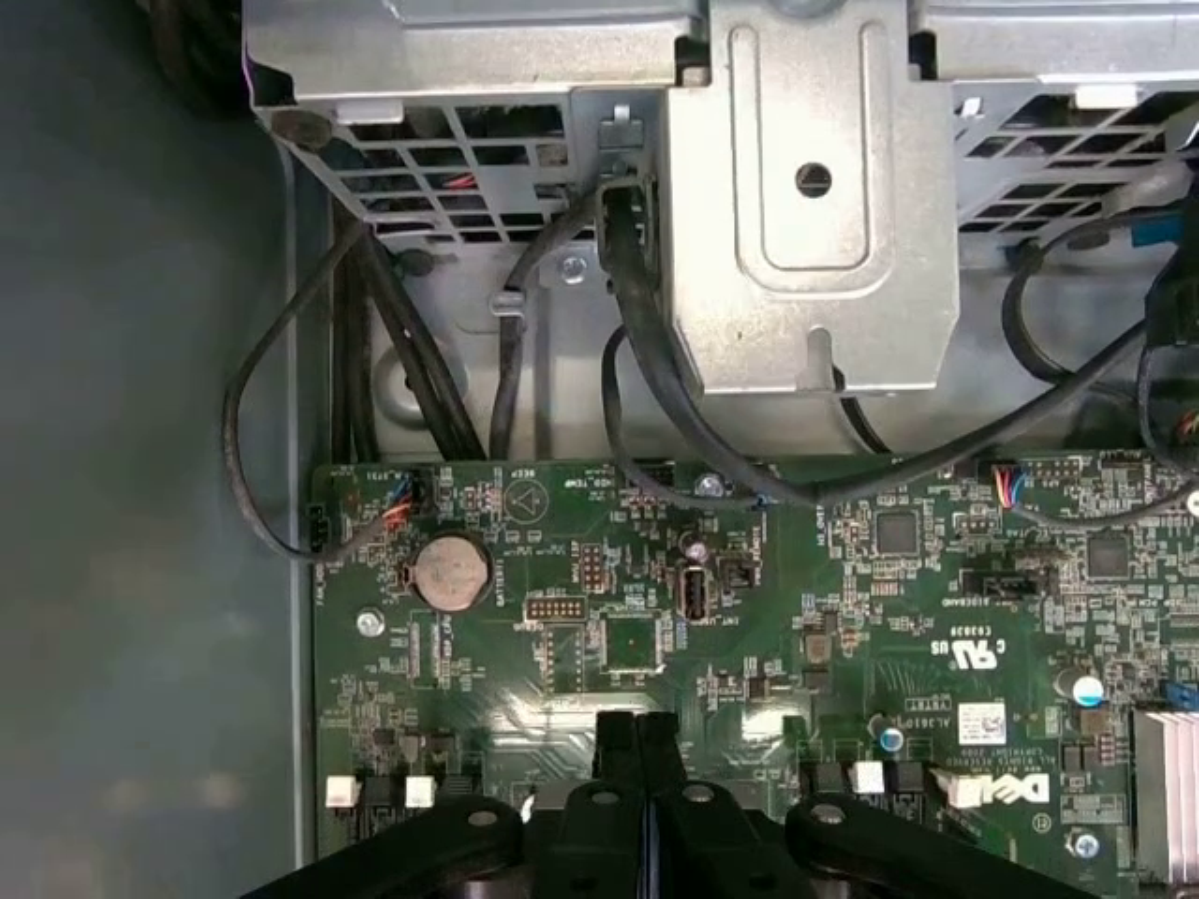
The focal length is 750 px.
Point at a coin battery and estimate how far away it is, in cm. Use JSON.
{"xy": [452, 566], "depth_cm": 20.0}
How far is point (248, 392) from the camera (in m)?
0.177
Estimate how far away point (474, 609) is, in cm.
20.6
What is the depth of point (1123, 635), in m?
0.203
